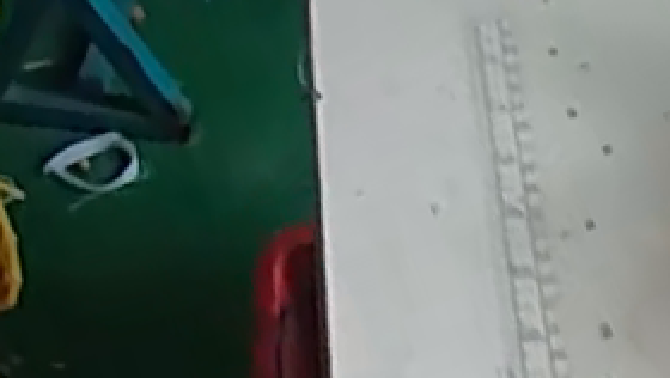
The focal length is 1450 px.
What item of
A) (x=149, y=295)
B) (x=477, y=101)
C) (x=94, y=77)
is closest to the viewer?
(x=477, y=101)

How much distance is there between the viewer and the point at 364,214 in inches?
19.86

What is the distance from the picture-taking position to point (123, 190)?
1421 mm

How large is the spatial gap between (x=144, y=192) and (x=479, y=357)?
39.10 inches

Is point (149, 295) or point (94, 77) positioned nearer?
point (149, 295)

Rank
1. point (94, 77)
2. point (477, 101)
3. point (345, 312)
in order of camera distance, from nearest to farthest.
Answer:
point (345, 312) → point (477, 101) → point (94, 77)

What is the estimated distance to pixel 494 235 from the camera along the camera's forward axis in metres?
0.503

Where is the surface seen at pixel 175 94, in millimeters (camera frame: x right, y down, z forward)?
(-162, -96, 1477)

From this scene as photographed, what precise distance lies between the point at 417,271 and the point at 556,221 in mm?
54

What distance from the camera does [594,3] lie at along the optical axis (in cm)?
58.0

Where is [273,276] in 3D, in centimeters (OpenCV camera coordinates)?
(-4.3, 6.1, 102.6)

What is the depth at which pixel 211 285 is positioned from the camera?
1.305m

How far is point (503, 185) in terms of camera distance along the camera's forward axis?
20.36 inches

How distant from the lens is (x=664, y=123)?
0.535 metres

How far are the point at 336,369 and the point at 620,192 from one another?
0.409ft

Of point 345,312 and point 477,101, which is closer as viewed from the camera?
point 345,312

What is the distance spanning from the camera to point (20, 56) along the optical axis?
58.81 inches

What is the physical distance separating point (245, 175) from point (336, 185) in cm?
93.5

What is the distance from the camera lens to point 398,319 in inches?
18.88

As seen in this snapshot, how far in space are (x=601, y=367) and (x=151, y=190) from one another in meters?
1.006

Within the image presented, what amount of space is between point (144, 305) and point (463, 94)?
0.799m

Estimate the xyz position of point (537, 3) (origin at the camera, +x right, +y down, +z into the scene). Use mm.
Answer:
(80, -74, 581)

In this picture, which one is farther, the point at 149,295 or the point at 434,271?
the point at 149,295
